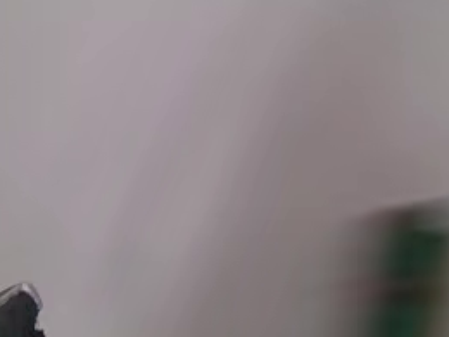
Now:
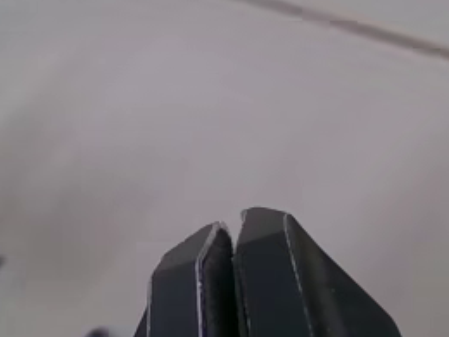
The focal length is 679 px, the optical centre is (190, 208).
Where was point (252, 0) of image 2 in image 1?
out of view
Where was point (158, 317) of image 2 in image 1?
on the gripper
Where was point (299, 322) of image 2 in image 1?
on the gripper
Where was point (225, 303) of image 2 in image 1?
on the gripper
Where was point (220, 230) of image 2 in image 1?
on the gripper
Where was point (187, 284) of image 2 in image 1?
on the gripper
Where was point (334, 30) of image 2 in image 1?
out of view
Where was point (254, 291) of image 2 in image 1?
on the gripper
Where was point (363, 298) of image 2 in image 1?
on the gripper
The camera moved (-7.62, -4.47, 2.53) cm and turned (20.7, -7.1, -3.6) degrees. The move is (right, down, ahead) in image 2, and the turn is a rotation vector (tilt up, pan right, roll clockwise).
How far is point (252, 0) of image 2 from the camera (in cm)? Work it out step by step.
Same point in image 1: out of view, so can't triangulate
Estimated depth ≈ 34.7 cm
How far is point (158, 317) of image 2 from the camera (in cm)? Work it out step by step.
Same point in image 1: it moves with the camera, so can't triangulate
Estimated depth ≈ 7.7 cm
